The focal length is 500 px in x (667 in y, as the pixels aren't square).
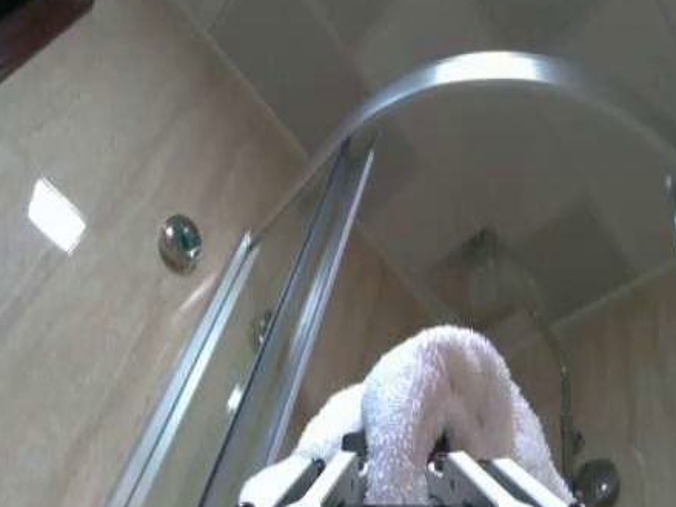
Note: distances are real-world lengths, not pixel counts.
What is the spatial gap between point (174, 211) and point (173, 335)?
22.7cm

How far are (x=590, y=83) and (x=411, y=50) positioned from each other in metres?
0.570

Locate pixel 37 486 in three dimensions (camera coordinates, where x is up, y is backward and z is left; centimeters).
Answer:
(-28.3, -82.2, 48.5)

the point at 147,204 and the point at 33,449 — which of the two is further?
the point at 147,204

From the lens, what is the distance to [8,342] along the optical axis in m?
0.871

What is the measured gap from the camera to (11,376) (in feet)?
2.803

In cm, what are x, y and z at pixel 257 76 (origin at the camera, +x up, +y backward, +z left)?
(36.8, -142.1, 22.0)

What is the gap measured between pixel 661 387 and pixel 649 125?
622 mm

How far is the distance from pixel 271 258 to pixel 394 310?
49.0 centimetres

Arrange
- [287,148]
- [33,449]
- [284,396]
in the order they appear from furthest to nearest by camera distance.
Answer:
[287,148]
[33,449]
[284,396]

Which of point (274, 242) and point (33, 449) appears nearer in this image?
point (33, 449)

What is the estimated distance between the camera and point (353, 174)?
918 mm

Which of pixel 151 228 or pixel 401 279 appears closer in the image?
pixel 151 228

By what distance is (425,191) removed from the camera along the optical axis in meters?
1.381

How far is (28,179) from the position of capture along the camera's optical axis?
989mm

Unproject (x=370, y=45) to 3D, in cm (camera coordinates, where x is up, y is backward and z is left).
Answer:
(39.4, -128.2, -8.4)

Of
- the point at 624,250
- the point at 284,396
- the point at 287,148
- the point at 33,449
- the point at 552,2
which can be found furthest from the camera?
the point at 287,148

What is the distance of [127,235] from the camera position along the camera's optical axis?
1074mm

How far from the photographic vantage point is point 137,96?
3.979 feet

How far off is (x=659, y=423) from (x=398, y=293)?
758 millimetres

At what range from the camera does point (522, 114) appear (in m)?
1.187

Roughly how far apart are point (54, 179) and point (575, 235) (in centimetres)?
122.7

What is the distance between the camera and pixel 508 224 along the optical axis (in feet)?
4.420
